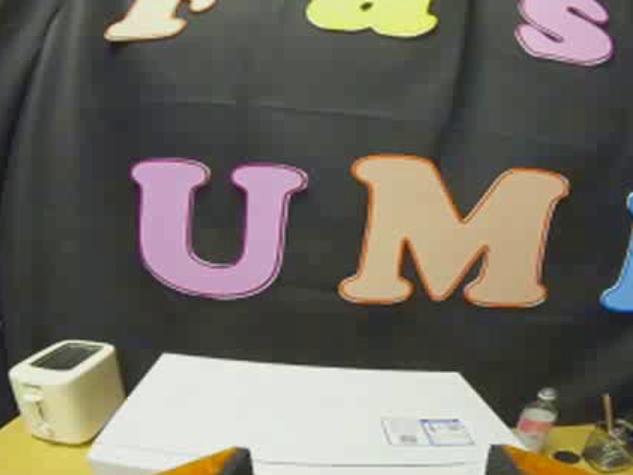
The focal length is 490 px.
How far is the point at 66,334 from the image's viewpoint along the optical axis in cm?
81.6

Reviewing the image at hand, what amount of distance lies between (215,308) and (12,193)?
1.615 feet

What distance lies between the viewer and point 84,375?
0.682m

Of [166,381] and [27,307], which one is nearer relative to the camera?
[166,381]

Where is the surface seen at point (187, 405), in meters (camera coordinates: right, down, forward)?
(-0.139, 0.196, 0.463)

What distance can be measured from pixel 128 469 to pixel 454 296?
0.585 meters

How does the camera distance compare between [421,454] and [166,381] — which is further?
[166,381]

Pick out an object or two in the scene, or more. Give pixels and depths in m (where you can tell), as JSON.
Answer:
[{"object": "white microwave oven", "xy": [308, 460], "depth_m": 0.374}, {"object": "small cream toaster", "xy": [65, 388], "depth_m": 0.624}, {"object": "glass jar", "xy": [612, 447]}, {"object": "small bottle", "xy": [537, 418], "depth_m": 0.638}]

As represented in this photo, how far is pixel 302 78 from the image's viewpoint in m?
0.763

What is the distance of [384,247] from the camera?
0.757m

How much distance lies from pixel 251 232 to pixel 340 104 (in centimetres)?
27.7

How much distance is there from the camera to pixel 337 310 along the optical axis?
0.779m

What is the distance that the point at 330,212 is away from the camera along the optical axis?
765 millimetres

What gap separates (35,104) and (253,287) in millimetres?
610

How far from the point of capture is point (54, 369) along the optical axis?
2.166ft

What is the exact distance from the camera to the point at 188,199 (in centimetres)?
79.5

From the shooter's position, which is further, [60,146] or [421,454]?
[60,146]

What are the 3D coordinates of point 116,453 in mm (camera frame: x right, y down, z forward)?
(-177, 203, 348)
